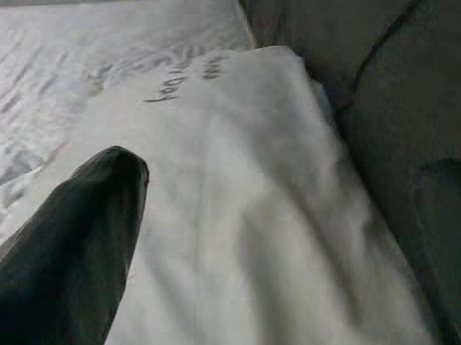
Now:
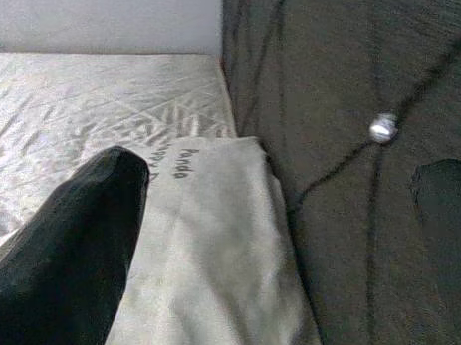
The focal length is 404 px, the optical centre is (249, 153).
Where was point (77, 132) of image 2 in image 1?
[94, 74]
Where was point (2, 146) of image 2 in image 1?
[19, 91]
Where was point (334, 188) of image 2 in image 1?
[409, 36]
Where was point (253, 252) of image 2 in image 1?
[304, 143]
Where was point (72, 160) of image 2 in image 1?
[91, 101]
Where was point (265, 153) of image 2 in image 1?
[302, 58]
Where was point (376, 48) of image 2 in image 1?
out of view
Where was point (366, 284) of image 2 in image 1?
out of view
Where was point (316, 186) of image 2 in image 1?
[379, 52]
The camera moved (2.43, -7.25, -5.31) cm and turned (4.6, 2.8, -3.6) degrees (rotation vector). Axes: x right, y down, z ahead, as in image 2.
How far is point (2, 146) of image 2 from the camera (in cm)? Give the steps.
Match in image 1: (19, 91)
Lens distortion: small
With the camera's turn undone = (19, 91) rotated by (-4.6, -2.8, 3.6) degrees = (-2, 107)
Shift in y = 107 - 146 = -39 px
Pixels from centre = 107 - 153 = -46 px
Depth = (focal length × move down - pixels from centre × move ahead) / shift = (404 × (-7.25) - (-46) × (-5.31)) / (-39) = (-2929 - 244.26) / (-39) = -3173.26 / (-39) = 81.4 cm
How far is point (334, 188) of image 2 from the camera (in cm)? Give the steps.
Match in image 1: (409, 36)
Lens distortion: small
With the camera's turn undone = (409, 36) rotated by (-4.6, -2.8, 3.6) degrees = (390, 81)
Shift in y = 81 - 188 = -107 px
Pixels from centre = 81 - 153 = -72 px
Depth = (focal length × move down - pixels from centre × move ahead) / shift = (404 × (-7.25) - (-72) × (-5.31)) / (-107) = (-2929 - 382.32) / (-107) = -3311.32 / (-107) = 30.9 cm
